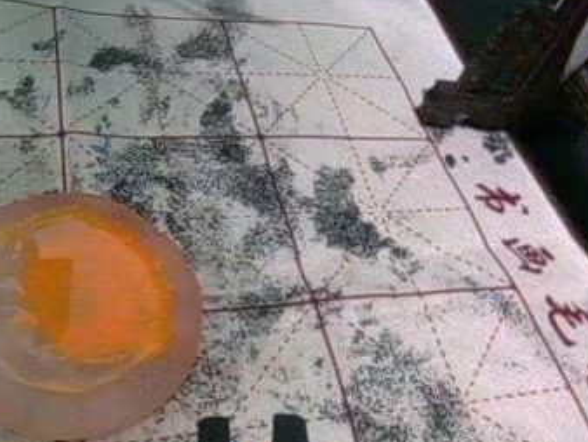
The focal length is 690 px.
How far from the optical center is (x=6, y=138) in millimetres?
302

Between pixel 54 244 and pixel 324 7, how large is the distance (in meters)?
0.26

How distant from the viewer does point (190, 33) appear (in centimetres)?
38.9

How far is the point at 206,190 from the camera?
0.32 meters

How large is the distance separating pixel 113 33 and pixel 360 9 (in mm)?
167

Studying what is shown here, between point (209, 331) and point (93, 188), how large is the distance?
3.36 inches

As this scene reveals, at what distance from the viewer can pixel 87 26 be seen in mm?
367

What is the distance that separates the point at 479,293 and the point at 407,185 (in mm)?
68

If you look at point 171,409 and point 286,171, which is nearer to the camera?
point 171,409

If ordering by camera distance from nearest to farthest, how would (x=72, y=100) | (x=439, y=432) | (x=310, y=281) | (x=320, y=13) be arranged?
1. (x=439, y=432)
2. (x=310, y=281)
3. (x=72, y=100)
4. (x=320, y=13)

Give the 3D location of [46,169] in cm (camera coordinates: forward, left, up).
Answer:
(29.7, 11.1, 2.3)

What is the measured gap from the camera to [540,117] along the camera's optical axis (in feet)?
1.31

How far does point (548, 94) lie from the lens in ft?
1.26

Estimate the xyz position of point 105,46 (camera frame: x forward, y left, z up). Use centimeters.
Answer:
(36.1, 10.2, 9.5)

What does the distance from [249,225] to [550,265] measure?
147mm

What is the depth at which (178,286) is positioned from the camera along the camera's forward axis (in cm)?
26.1

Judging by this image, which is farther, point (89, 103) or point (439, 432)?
point (89, 103)

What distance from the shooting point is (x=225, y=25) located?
1.320ft

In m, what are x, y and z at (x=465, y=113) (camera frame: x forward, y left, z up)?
(0.390, -0.094, 0.059)

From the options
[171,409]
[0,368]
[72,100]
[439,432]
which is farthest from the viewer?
[72,100]

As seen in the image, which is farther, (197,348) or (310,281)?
(310,281)

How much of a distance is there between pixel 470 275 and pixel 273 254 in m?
0.09

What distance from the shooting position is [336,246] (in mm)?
316
